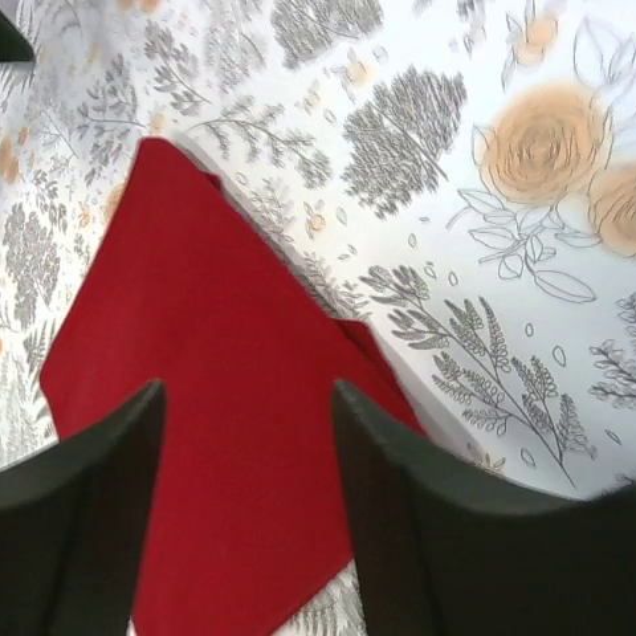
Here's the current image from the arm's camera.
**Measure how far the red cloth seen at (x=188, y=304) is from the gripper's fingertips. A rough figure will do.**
around 15 centimeters

